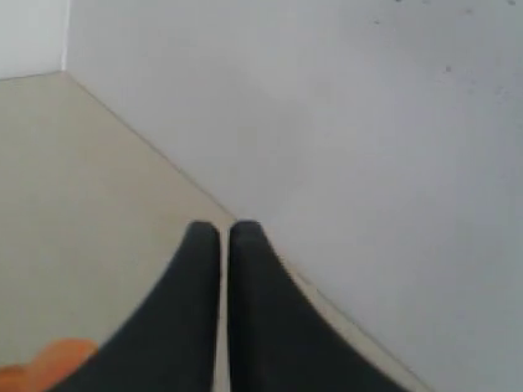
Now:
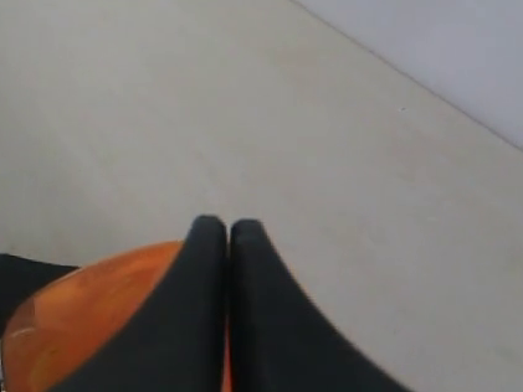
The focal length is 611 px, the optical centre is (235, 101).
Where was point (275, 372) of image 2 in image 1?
on the gripper
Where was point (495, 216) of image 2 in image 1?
hidden
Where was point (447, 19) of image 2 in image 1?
[301, 198]
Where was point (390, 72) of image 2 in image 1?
hidden
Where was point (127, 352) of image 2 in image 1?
on the gripper
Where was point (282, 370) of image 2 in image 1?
on the gripper
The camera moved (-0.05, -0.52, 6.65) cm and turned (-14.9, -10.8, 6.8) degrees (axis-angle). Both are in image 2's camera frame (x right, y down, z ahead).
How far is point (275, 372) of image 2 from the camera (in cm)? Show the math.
Same point in image 1: it moves with the camera, so can't triangulate
Depth ≈ 6.8 cm
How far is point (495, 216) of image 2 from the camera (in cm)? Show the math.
Same point in image 1: hidden, so can't triangulate
Depth ≈ 51.0 cm
